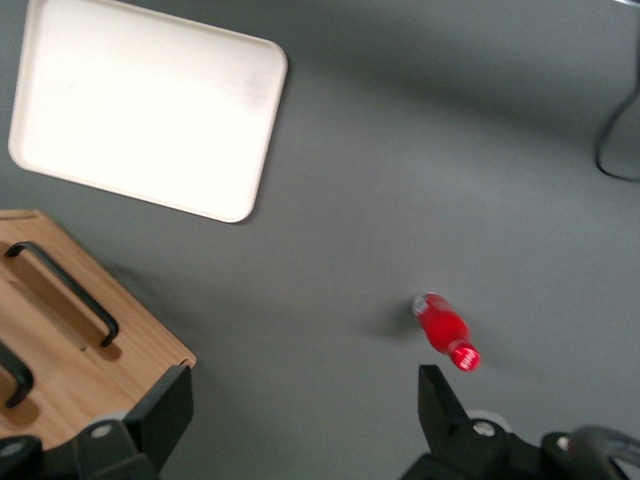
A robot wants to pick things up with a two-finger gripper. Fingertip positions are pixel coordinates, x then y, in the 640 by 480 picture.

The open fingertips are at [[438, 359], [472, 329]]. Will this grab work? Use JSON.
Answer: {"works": true}

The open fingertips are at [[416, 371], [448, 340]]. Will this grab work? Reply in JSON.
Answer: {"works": false, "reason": "finger_hits_object"}

